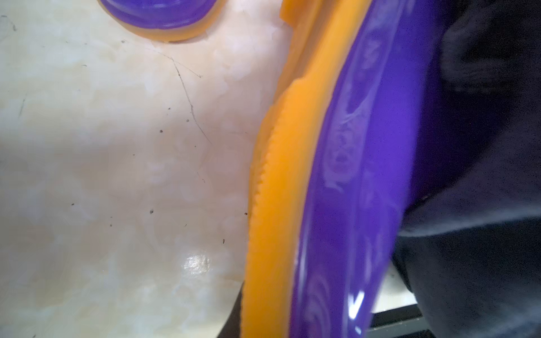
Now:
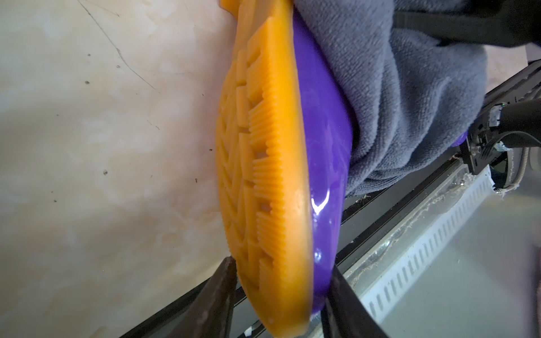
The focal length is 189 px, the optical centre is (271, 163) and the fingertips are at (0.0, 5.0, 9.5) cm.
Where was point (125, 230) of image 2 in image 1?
[150, 269]
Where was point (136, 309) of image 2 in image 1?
out of view
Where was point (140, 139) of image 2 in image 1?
[186, 188]
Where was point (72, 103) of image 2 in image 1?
[145, 147]
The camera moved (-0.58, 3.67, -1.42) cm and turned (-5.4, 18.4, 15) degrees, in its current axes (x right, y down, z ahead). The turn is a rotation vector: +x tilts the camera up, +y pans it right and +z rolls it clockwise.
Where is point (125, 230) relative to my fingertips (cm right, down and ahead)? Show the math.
Match in image 1: (150, 269)
Lens distortion: small
With the camera's turn undone = (150, 269) rotated by (5.4, -18.4, -15) degrees = (94, 314)
Shift in y = 314 - 230 = 84 px
Pixels from centre = 314 - 163 = 151 px
Depth = (focal length * move down - pixels from centre * move ahead) / shift = (189 * 3.67 - 151 * (-1.42)) / 84 = (693.63 - (-214.42)) / 84 = 908.05 / 84 = 10.8 cm
Right of the camera ≈ -8.4 cm
Down from the camera ≈ 3.6 cm
Offset = (right, down, depth) - fingertips = (-8.4, 3.6, 10.8) - (0.0, 5.0, 9.5) = (-8.4, -1.4, 1.3) cm
If I closed now, would that point be between the fingertips? no
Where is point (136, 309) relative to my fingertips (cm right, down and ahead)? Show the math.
Match in image 1: out of view, so can't triangulate
Depth by eye ≈ 11.1 cm
Right of the camera ≈ -8.0 cm
Down from the camera ≈ 8.1 cm
Offset = (right, down, depth) - fingertips = (-8.0, 8.1, 11.1) - (0.0, 5.0, 9.5) = (-8.0, 3.1, 1.6) cm
If I closed now, would that point be between the fingertips? no
